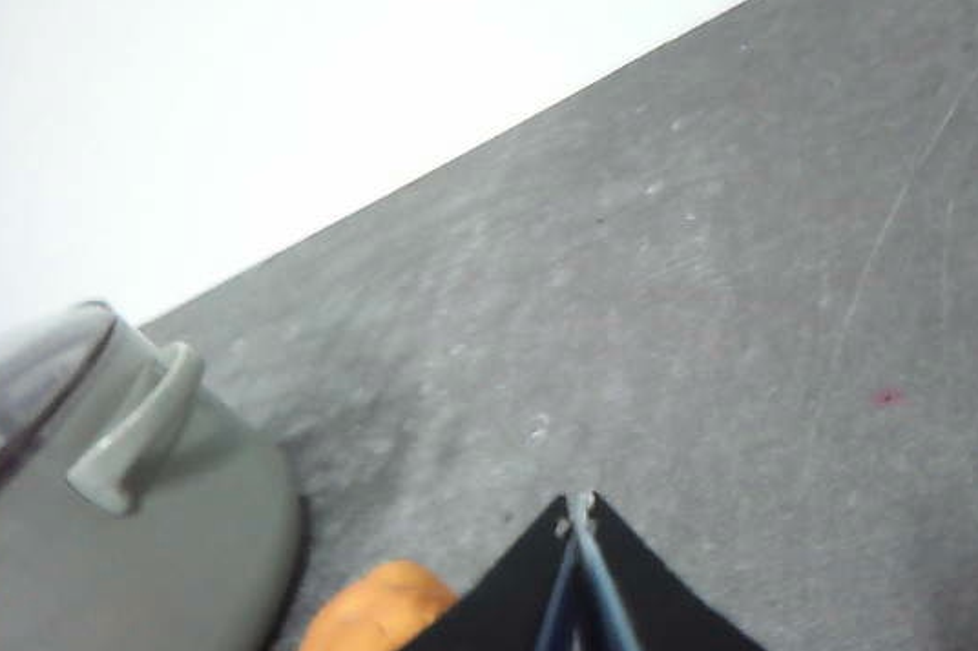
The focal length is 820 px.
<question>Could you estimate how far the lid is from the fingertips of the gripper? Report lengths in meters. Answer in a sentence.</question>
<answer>The lid is 0.399 m away.</answer>
